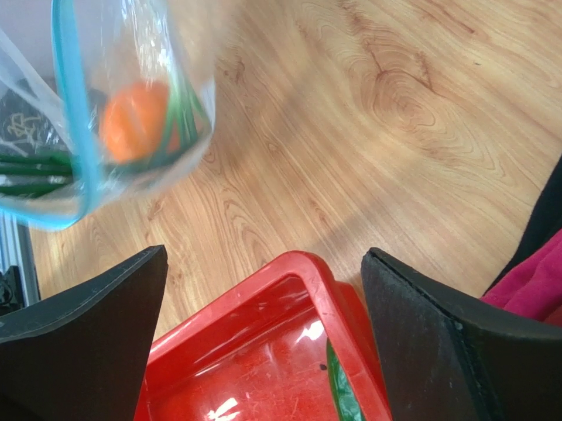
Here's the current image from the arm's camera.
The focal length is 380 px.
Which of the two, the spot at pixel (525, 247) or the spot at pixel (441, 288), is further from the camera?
As for the spot at pixel (525, 247) and the spot at pixel (441, 288), the farther away is the spot at pixel (525, 247).
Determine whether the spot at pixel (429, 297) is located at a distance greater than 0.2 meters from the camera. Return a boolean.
False
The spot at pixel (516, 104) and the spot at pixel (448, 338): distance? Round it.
In the real scene, the spot at pixel (516, 104) and the spot at pixel (448, 338) are separated by 0.22 meters, point to point.
